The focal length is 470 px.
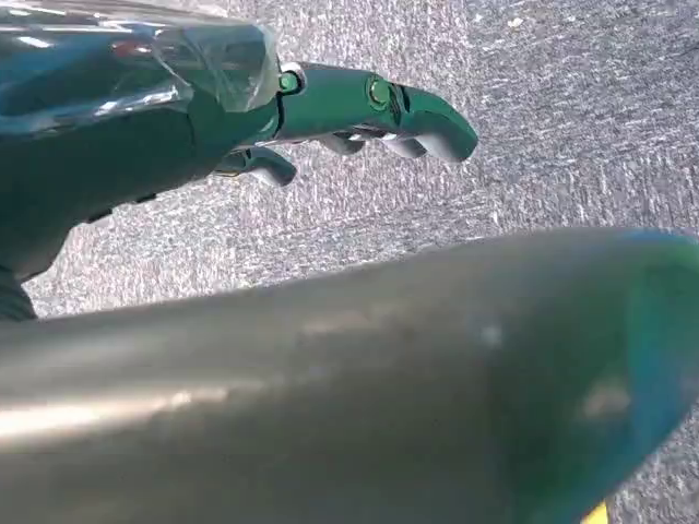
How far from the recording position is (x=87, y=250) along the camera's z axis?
39.13 inches

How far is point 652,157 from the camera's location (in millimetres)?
521

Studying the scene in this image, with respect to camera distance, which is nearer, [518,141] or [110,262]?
[518,141]

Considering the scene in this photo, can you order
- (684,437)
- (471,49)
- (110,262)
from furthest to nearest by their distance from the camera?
(110,262), (471,49), (684,437)

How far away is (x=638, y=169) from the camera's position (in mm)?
525

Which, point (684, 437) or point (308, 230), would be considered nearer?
point (684, 437)

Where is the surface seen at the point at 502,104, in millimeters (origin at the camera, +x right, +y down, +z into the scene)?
(206, -212, 623)

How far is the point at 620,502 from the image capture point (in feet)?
1.530

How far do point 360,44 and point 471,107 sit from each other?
0.237 m

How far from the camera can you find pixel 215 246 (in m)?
0.818

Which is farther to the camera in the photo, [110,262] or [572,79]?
[110,262]

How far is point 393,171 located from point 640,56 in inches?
13.19

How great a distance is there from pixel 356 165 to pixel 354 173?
13 millimetres

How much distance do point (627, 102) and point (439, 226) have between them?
267 mm

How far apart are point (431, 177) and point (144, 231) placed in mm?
582

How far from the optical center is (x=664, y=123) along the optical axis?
1.713ft

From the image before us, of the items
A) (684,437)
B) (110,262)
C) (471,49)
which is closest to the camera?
(684,437)

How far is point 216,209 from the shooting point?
83.6 centimetres

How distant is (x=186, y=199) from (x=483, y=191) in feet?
1.807

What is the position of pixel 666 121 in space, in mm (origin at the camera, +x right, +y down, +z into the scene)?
(362, -160, 521)

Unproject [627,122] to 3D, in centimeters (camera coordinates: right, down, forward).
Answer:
(32.9, -16.5, 54.2)

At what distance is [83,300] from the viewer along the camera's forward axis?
3.165 ft

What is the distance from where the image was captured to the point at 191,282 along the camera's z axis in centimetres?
82.7
